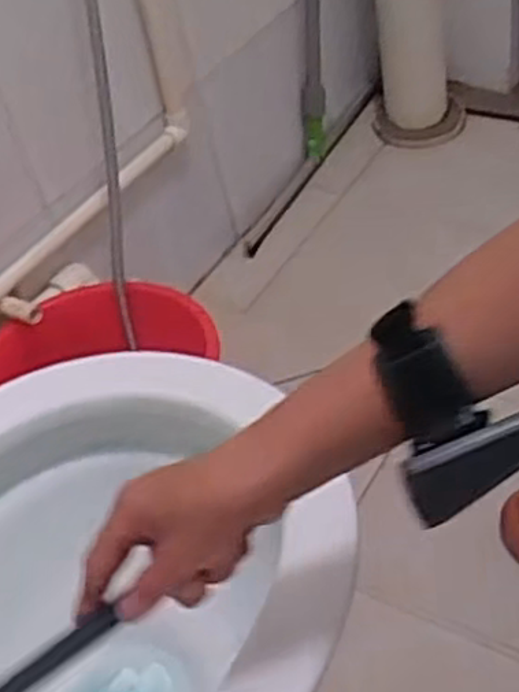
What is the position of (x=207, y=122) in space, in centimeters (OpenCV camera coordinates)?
(-7.6, -32.7, 135.3)

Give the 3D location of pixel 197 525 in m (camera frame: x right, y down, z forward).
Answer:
(-0.029, 0.087, 0.468)

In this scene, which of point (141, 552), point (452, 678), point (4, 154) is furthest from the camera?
point (4, 154)

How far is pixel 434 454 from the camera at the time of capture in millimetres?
442

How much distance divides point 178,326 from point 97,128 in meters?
0.262

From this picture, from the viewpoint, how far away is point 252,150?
1.437m

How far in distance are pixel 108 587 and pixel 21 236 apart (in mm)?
638

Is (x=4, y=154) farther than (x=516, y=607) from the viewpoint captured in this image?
Yes

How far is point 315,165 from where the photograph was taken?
152.1cm

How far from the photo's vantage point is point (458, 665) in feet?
2.985

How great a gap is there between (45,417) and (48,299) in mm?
371

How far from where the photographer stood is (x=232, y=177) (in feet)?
4.719

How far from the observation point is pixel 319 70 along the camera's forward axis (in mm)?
1489

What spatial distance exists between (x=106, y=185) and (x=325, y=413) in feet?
2.459

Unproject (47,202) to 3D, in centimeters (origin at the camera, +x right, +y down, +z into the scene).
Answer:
(-24.3, -16.7, 109.1)

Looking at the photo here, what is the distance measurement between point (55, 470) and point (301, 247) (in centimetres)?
75.9

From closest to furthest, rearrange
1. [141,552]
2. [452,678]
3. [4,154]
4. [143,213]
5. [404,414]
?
[404,414] → [141,552] → [452,678] → [4,154] → [143,213]

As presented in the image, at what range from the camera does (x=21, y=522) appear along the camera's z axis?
0.730m

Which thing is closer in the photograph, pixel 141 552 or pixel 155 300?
pixel 141 552

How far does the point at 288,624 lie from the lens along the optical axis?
0.554m

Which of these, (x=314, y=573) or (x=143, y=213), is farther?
(x=143, y=213)

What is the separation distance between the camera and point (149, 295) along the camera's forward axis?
108.1 cm

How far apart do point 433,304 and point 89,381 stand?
35.1 centimetres
